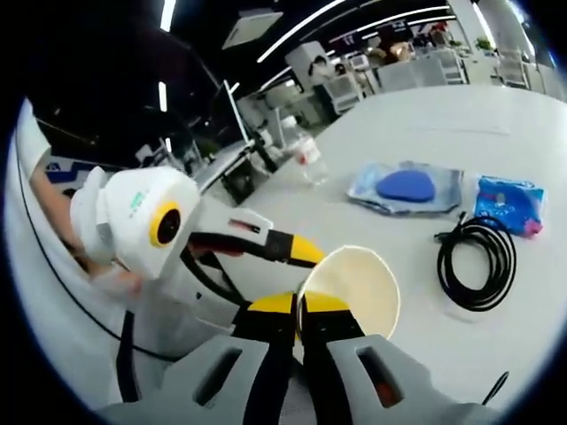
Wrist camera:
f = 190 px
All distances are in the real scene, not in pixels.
Input: I'd like to know the distance between the point at (221, 174) and the point at (236, 156).
Output: The distance is about 77 mm.
Input: Which is the more faraway one, the point at (221, 186) or the point at (221, 174)?
Output: It would be the point at (221, 186).
Input: Which one is more in the foreground, the point at (260, 52) or the point at (424, 221)?
Output: Closer: the point at (424, 221)
Input: Answer this for the image: the point at (256, 159) closer to the camera than the point at (393, 105)? Return a boolean.
Output: False
Input: What's the distance to the point at (236, 156) from the camera position?
Output: The camera is 570 mm from the point at (236, 156).
Input: Estimate how far the point at (424, 221) lies from the point at (256, 159) in the physical scene.
Output: About 1766 mm apart.
